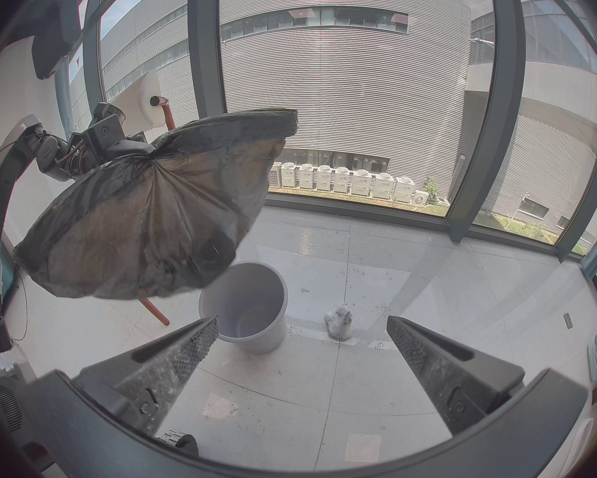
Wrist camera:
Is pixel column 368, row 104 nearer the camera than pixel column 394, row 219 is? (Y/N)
Y
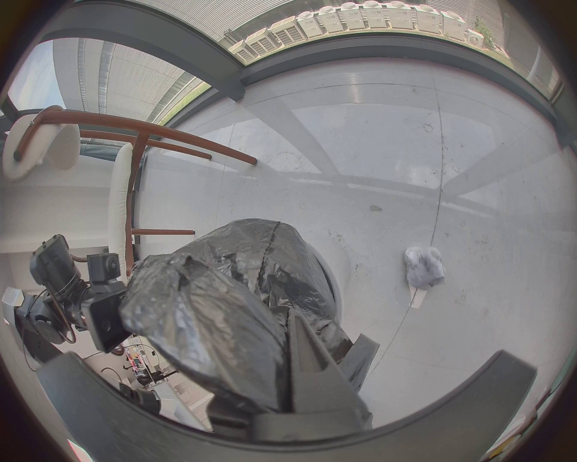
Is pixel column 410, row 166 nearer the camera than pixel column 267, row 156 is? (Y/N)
Y
